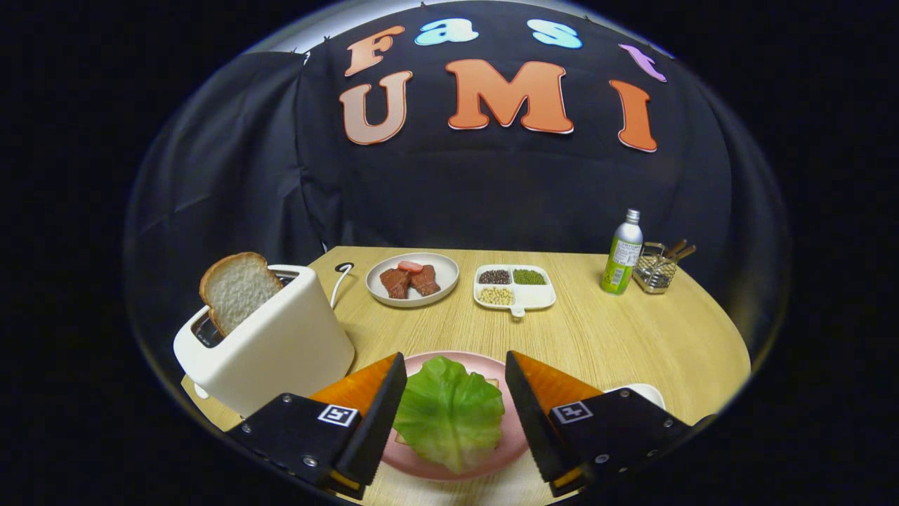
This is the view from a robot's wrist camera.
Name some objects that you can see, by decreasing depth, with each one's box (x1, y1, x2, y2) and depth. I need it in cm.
1. orange letter: [339, 71, 412, 145], 67.3 cm
2. white divided plate: [366, 252, 459, 307], 55.3 cm
3. brown meat piece: [411, 264, 441, 296], 49.3 cm
4. brown meat piece: [380, 268, 410, 299], 47.9 cm
5. white divided plate: [473, 264, 556, 318], 43.4 cm
6. green bottle: [601, 209, 643, 295], 36.0 cm

